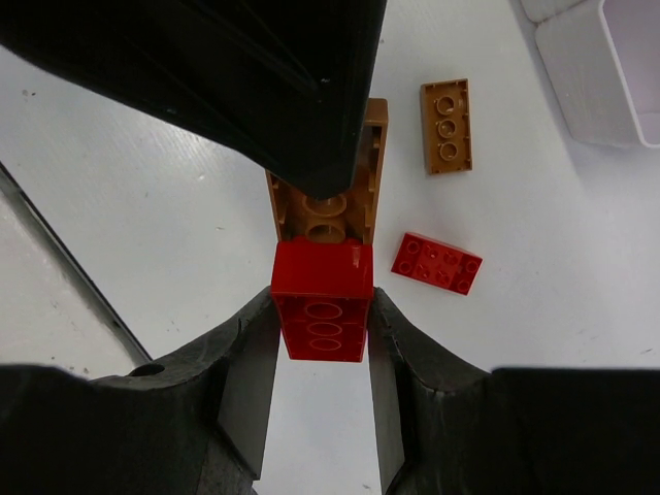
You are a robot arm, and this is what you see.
Query: Given the spot at pixel (602,223) and the red lego at (322,299), return the one closer to the camera. Format: JSON
Result: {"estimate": "red lego at (322,299)"}
Query: Find the distance between the orange-brown plate at (322,212) and the camera. Give it in metres. Format: JSON
Result: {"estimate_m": 0.121}
Query: Which is at a greater distance from the camera, the spot at pixel (295,113) or the spot at pixel (640,107)? Format: JSON
Result: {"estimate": "spot at pixel (640,107)"}
Query: I need to know: is the spot at pixel (43,272) over 0.63 m from the camera? Format: JSON
Result: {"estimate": false}
Query: Depth estimate for the spot at pixel (420,201), please. Give it in metres. Format: JSON
Result: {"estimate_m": 0.311}
Query: Along the viewing direction, how far away is the spot at pixel (209,51) in metres? Format: JSON
Result: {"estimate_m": 0.071}
